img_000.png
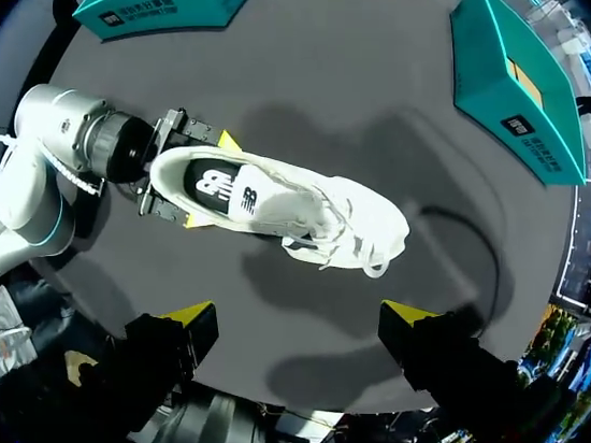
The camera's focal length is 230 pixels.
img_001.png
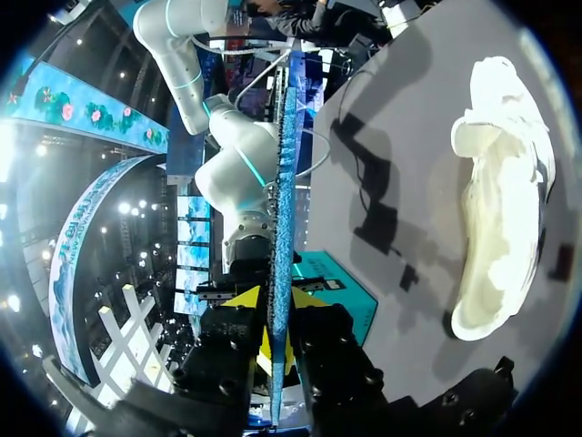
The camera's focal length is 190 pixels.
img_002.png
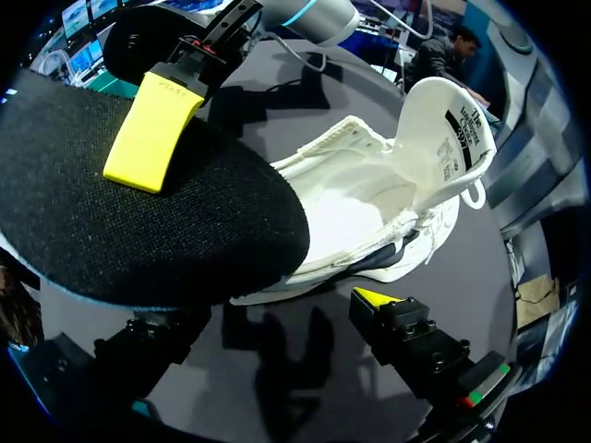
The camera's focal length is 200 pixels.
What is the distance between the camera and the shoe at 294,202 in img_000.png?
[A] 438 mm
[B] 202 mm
B
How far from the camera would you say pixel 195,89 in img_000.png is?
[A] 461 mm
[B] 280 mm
B
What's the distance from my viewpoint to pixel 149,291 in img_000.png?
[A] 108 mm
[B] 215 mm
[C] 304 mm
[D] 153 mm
C
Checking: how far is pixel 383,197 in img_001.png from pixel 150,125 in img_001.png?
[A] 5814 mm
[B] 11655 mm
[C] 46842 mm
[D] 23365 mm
A
